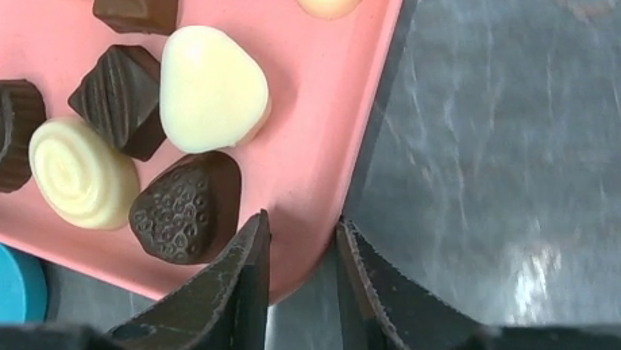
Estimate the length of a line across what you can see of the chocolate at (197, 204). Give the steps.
True span ≈ 3.4 cm
Edge pixels: (149, 253), (236, 166)
Span in pixels = √((236 − 149)² + (253 − 166)²) = 123 px
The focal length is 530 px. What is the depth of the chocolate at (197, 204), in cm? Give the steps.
Distance from the camera = focal length × true span ÷ span in pixels = 530 × 3.4 ÷ 123 = 14.7 cm
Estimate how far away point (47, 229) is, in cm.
16.6
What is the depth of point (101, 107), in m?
0.155
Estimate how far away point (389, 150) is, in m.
0.149
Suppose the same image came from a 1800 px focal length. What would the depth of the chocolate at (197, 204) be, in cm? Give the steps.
Distance from the camera = focal length × true span ÷ span in pixels = 1800 × 3.4 ÷ 123 = 49.8 cm
